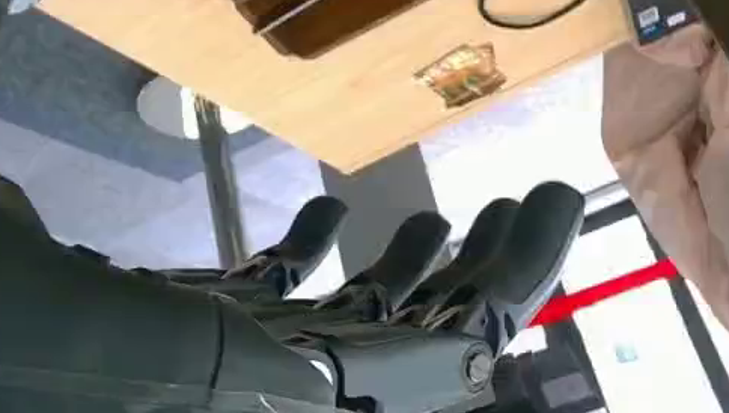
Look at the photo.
(1) Checking: how far is the spot at pixel <445, 47> from my camera right now (millimeters)?
Solution: 521 millimeters, roughly.
(2) 200 millimeters — is the spot at pixel <634, 9> closer than that to the camera?
Solution: Nope
(3) What is the depth value of the spot at pixel <720, 24> (millimeters)?
Solution: It's 241 millimeters away.
(4) The spot at pixel <238, 139> — depth (millimeters)?
Solution: The spot at pixel <238, 139> sits about 1938 millimeters away.
(5) farther from camera: the spot at pixel <654, 104> than the spot at pixel <294, 42>?
Solution: Yep
(6) How far is the spot at pixel <634, 9> from the spot at pixel <654, 104> (millimeters)?
Solution: I'd say 323 millimeters.
(7) What distance separates the spot at pixel <445, 47> from the spot at pixel <720, 24> (millimeters)?
Solution: About 296 millimeters apart.
(8) Give an estimate of the distance between the spot at pixel <238, 139> and the spot at pixel <294, 42>. [millimeters]
Solution: About 1713 millimeters, straight-line.
